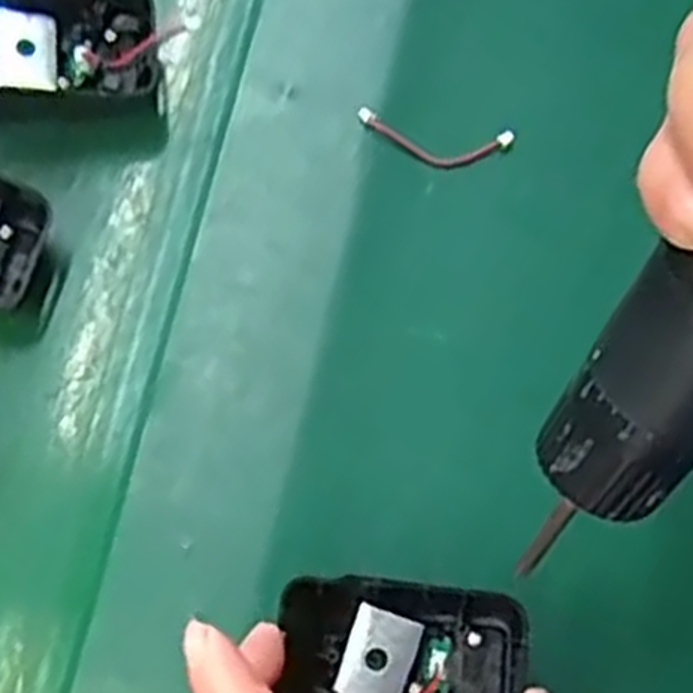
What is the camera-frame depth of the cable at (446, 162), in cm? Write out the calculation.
Edges: (357, 118), (514, 144)
True span parallel to the image plane ≈ 5.3 cm
Span in the image = sqrt((514 - 357)^2 + (144 - 118)^2) = 159 px
Focal length ≈ 1110 px
Depth = focal length * true span / span in the image = 1110 * 5.3 / 159 = 37.0 cm
